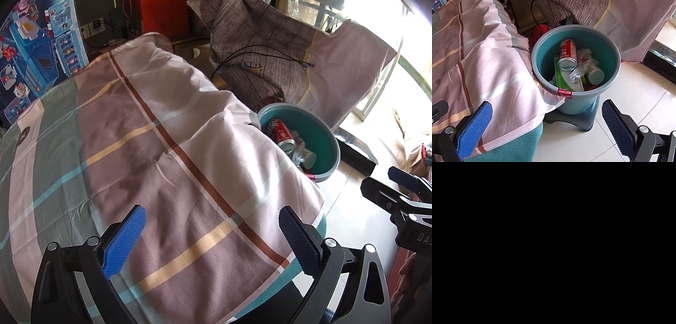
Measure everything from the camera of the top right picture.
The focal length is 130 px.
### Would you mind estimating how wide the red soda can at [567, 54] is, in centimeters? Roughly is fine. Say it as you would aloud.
Five centimetres

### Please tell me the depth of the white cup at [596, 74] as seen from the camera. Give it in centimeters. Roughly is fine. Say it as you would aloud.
Thirty-seven centimetres

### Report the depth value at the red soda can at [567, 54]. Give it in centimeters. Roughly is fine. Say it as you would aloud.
Thirty-seven centimetres

